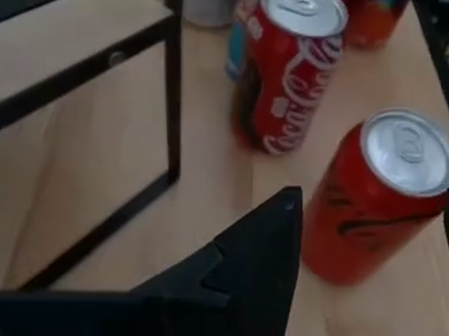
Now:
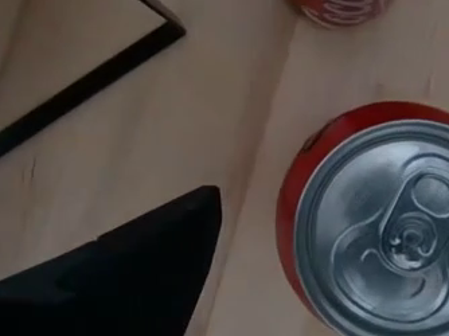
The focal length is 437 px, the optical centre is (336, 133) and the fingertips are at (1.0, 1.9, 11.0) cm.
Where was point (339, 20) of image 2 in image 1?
[285, 144]
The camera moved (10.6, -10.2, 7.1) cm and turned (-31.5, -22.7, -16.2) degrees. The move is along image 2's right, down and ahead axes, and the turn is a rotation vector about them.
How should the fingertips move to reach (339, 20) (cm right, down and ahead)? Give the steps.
In image 1: (285, 144)
Lens distortion: small
Without the rotation = (285, 144) rotated by (31.5, 22.7, 16.2) degrees = (509, -115)
Shift in x = 509 − 339 = 170 px
Pixels from centre = 509 − 336 = 173 px
Depth = (focal length × move right − pixels from centre × move ahead) ÷ shift = (437 × 10.6 − 173 × 7.1) ÷ 170 = (4632.2 − 1228.3) ÷ 170 = 3403.9 ÷ 170 = 20.0 cm
Right of the camera = (x − centre x) × depth ÷ focal length = (339 − 336) × 20.0 ÷ 437 = 0.1 cm
Down from the camera = (y − centre y) × depth ÷ focal length = (20 − 133) × 20.0 ÷ 437 = -5.2 cm
Offset = (right, down, depth) − fingertips = (0.1, -5.2, 20.0) − (1.0, 1.9, 11.0) = (-0.9, -7.1, 9.0) cm
Between the fingers? no
